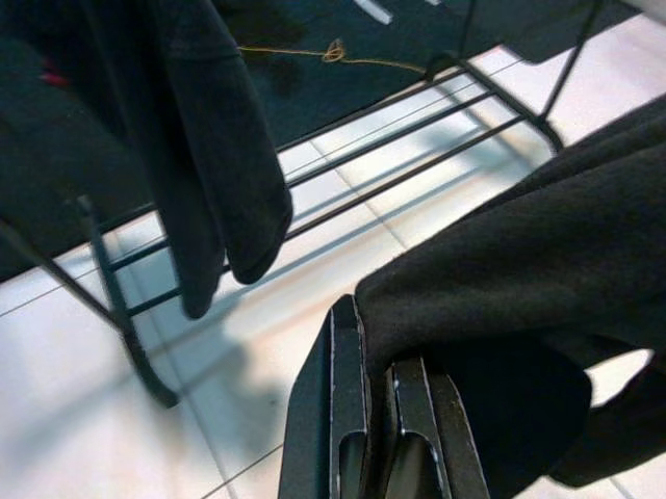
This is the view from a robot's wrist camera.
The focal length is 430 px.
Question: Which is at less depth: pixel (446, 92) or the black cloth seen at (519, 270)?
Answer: The black cloth seen at (519, 270) is nearer the lens.

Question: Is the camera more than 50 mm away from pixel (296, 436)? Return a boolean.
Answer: True

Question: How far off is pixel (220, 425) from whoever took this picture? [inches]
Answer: About 31.1 in.

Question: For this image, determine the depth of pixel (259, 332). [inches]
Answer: The depth is 34.5 in.

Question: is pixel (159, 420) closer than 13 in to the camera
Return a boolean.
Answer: False

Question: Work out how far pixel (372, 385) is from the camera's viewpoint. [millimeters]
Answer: It's roughly 80 mm from the lens.

